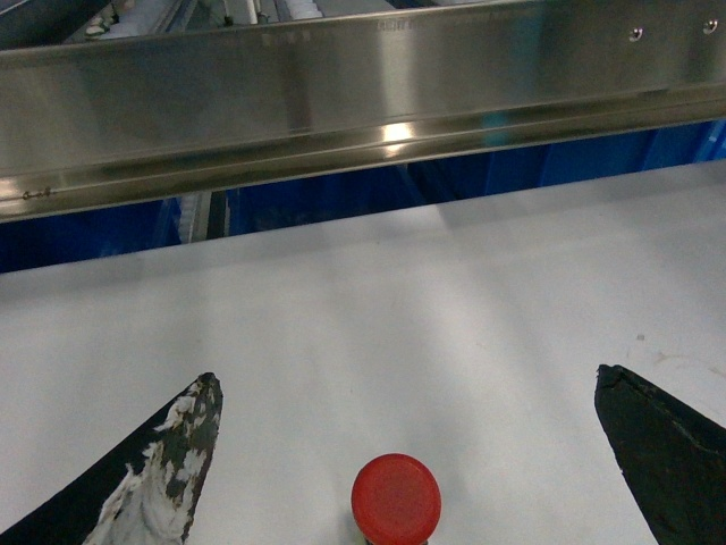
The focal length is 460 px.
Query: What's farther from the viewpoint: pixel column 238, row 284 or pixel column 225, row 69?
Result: pixel column 238, row 284
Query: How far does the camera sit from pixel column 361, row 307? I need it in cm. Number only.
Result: 34.6
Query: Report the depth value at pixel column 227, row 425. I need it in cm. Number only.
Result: 28.7
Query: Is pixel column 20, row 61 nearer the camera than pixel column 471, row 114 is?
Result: Yes.
